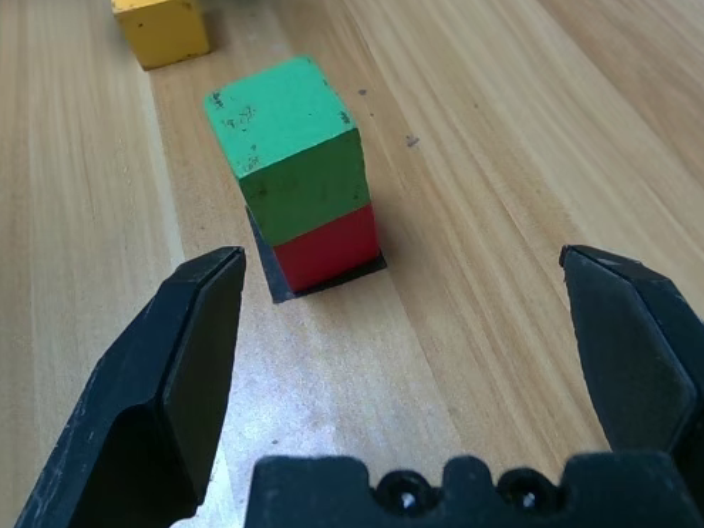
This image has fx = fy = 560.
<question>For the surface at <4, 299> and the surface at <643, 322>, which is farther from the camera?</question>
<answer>The surface at <4, 299>.</answer>
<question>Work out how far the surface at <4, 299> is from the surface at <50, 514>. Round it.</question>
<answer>21 centimetres.</answer>
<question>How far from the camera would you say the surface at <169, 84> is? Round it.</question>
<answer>30 centimetres.</answer>
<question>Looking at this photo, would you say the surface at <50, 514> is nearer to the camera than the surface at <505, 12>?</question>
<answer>Yes.</answer>
